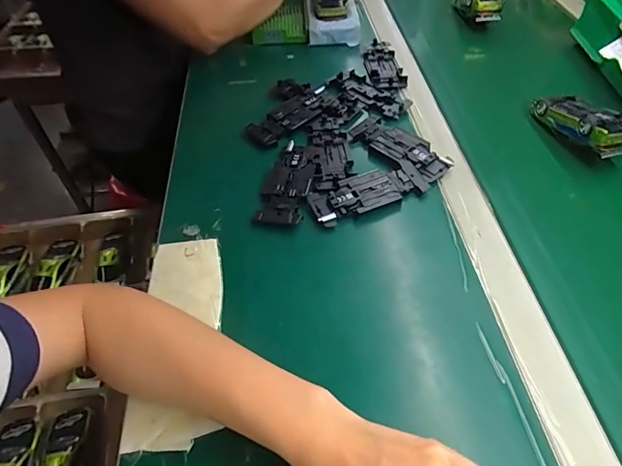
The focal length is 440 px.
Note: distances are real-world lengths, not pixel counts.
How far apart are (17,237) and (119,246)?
173 millimetres

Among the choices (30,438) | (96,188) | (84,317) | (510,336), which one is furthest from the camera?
(96,188)

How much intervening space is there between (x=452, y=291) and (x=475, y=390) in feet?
0.288

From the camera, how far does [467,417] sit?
1.037 feet

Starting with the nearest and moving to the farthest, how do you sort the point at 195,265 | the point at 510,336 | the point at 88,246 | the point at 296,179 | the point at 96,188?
the point at 510,336 < the point at 195,265 < the point at 296,179 < the point at 88,246 < the point at 96,188

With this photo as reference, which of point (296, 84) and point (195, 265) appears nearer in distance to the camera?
point (195, 265)

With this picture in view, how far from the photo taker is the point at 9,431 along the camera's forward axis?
1.725 feet

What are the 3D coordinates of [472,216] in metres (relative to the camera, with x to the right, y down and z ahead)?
(0.163, -0.016, 0.443)

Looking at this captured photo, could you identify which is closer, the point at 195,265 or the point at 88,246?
the point at 195,265

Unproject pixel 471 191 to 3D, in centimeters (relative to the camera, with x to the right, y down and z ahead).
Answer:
(17.2, -4.4, 47.1)

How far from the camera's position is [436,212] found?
444mm

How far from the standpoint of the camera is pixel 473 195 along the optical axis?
18.30 inches

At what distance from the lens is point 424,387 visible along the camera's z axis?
0.334m

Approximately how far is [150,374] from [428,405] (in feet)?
0.667

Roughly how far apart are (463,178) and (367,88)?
197 mm

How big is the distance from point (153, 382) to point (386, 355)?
6.98 inches

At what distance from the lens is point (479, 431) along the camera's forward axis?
1.018 feet

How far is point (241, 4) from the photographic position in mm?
620

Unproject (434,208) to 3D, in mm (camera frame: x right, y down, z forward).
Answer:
(127, -26, 448)

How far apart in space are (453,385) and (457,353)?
2.7 cm

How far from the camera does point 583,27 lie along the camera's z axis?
26.14 inches

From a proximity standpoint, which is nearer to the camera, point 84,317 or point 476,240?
point 84,317

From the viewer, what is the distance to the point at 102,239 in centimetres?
73.7
